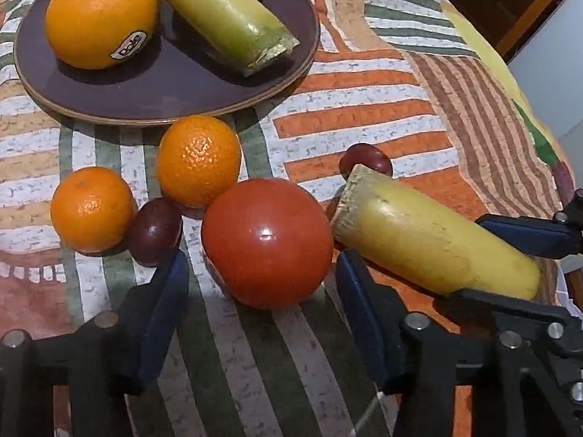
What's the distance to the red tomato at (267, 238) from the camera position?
9.2 centimetres

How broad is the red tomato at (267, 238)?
3.8 centimetres

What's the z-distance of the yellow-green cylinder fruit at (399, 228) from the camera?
11.5 centimetres

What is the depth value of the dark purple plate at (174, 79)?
16.6 centimetres

